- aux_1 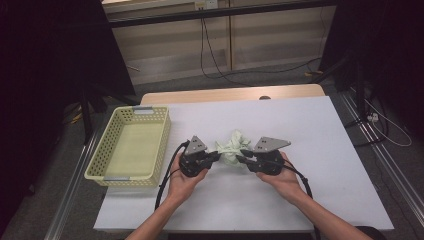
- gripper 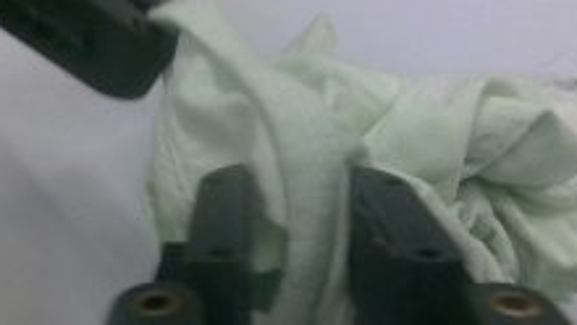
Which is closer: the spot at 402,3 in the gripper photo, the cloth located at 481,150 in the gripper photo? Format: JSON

{"value": "cloth located at 481,150 in the gripper photo"}

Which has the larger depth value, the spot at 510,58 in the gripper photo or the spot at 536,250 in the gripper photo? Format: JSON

{"value": "spot at 510,58 in the gripper photo"}

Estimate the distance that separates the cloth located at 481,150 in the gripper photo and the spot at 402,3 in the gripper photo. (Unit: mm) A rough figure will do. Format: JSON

{"value_mm": 195}

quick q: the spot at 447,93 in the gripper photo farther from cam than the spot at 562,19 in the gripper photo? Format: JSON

{"value": false}

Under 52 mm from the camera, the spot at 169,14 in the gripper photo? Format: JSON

{"value": false}

